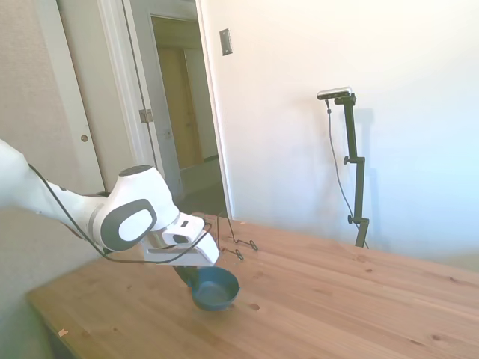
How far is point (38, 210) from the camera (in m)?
0.53
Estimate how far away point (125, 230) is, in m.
0.54
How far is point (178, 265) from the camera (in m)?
0.70
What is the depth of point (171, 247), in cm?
65.2
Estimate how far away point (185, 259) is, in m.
0.67
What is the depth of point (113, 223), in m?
0.52
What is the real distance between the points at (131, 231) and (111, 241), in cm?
3.7
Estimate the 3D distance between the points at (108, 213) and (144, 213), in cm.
6.3
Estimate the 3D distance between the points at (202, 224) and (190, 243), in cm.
4.9
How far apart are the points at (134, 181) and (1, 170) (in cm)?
20.9
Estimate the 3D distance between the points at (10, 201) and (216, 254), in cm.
39.0
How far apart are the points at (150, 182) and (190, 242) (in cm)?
15.0
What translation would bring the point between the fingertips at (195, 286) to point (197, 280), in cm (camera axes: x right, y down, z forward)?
0.7, -1.9, -1.0
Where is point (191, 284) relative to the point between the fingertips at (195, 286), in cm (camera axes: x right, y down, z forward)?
-0.7, -1.2, -1.8
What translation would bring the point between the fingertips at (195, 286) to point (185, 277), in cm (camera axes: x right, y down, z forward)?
-2.0, -3.1, -2.5
